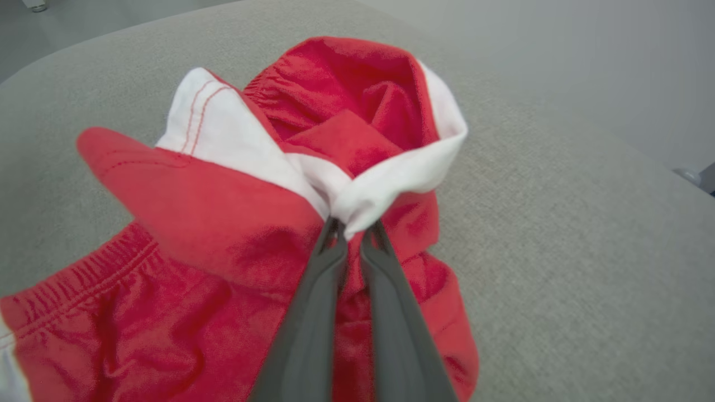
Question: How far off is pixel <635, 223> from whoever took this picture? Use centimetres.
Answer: 16.2cm or so.

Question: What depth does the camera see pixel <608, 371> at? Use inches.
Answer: Roughly 4.3in.

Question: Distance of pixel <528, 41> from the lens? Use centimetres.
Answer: The depth is 48.9cm.

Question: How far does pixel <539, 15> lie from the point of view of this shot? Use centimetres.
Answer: Roughly 45.6cm from the viewpoint.

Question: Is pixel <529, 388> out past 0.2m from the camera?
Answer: no

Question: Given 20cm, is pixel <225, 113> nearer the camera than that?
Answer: yes

